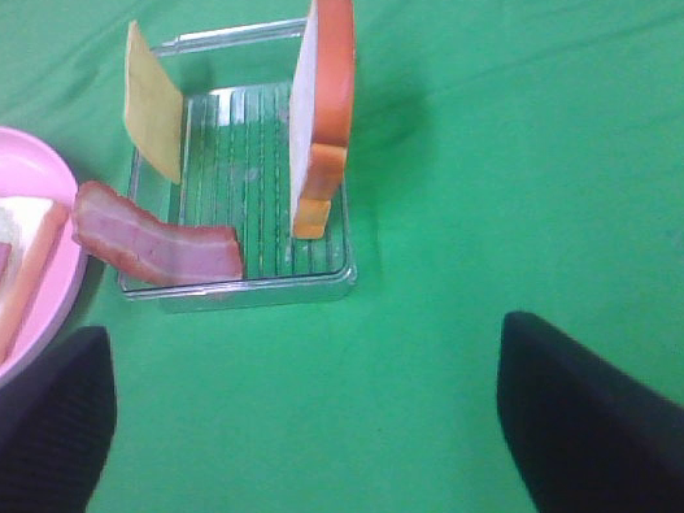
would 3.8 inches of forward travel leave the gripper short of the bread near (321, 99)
Yes.
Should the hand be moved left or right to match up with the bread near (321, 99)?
right
